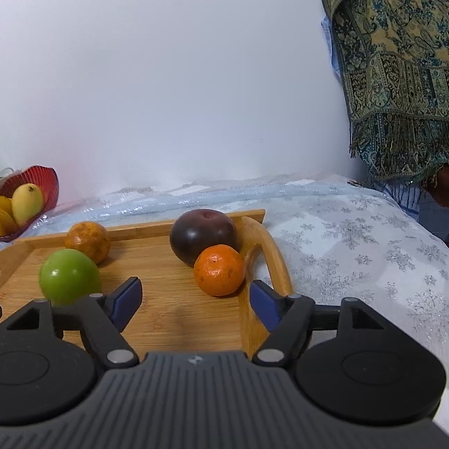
> How much is the width of the tangerine at pixel (219, 268)?
A. 2 cm B. 4 cm
B.
> Tell me how far into the scene the wooden tray sits, measured from the camera.
A. 12 cm B. 32 cm C. 19 cm
C.
> From the camera, how far is the tangerine at pixel (219, 268)?
A. 41 cm B. 19 cm
B.
